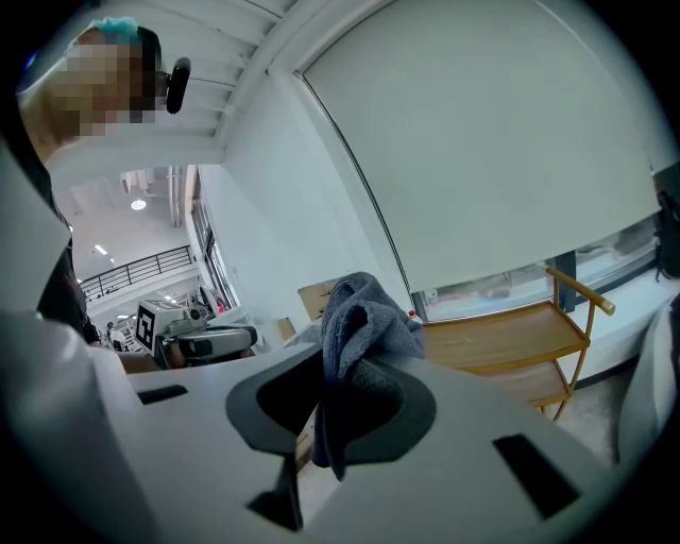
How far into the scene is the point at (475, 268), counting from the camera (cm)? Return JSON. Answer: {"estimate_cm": 65.3}
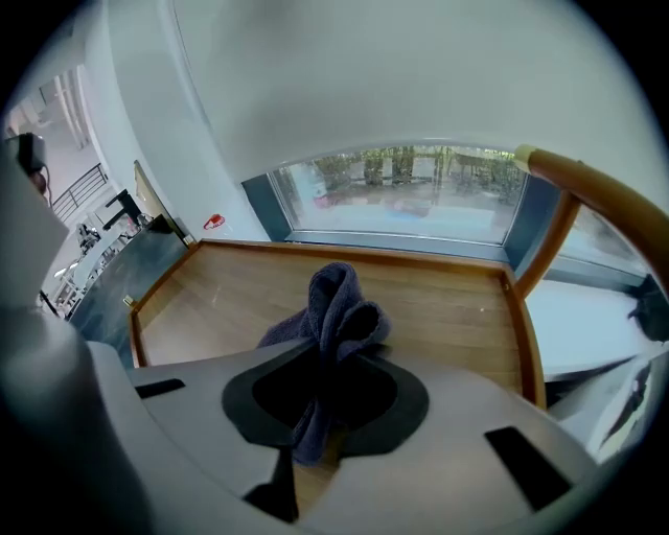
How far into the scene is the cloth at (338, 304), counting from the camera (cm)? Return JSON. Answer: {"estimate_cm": 9.5}
